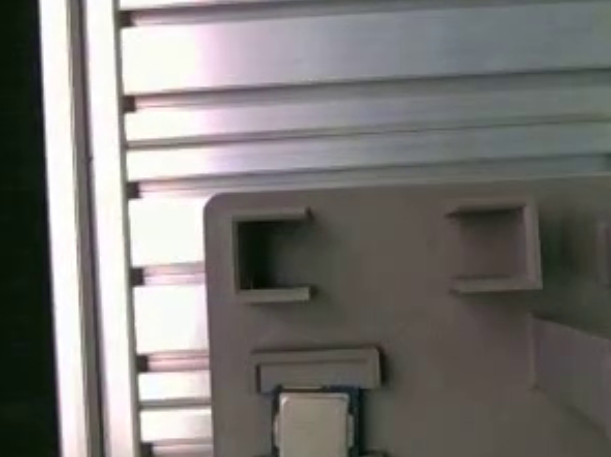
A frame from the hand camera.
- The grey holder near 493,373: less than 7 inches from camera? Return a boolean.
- False
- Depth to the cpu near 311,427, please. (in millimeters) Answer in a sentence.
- Seen from the camera, the cpu near 311,427 lies at a depth of 356 millimeters.
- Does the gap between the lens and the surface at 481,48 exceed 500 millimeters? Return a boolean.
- False
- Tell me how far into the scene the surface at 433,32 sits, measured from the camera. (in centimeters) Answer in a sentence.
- From the lens, the surface at 433,32 is about 37.9 centimeters away.
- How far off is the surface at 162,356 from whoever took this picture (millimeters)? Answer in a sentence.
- Looking through the camera, the surface at 162,356 is about 384 millimeters away.
